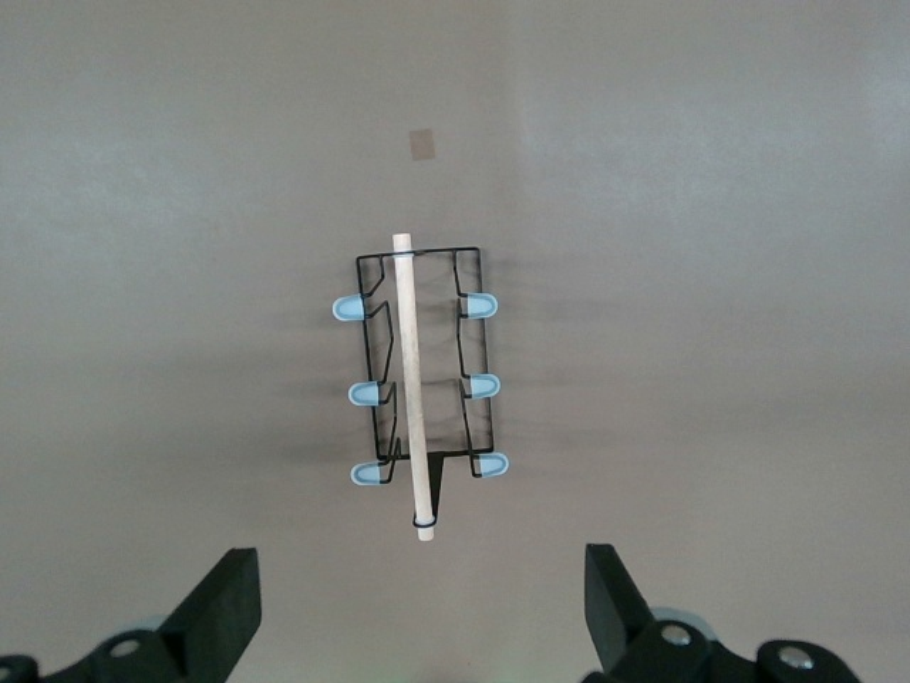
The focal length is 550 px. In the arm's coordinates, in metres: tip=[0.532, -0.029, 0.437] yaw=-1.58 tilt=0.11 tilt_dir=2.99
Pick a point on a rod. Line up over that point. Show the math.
Rod: pixel (424, 520)
Spot straight below the gripper: (456, 326)
Offset right in the picture ≈ -0.026 m
Offset up in the picture ≈ -0.139 m
Picture right, in the arm's axes = (cos(yaw), sin(yaw)) = (cos(-1.58), sin(-1.58)) = (-0.009, -1.000)
Picture up, in the arm's axes = (-sin(yaw), cos(yaw)) = (1.000, -0.009)
Move = offset right × picture right + offset up × picture up = -0.026 × (-0.009, -1.000) + (-0.139) × (1.000, -0.009) = (-0.139, 0.027) m
New position = tip + move = (0.532, -0.029) + (-0.139, 0.027) = (0.393, -0.002) m
Length of the move = √((-0.139)² + 0.027²) = 0.142 m
Already lined up (within 0.02 m)? 0.142 ≥ 0.02, so no
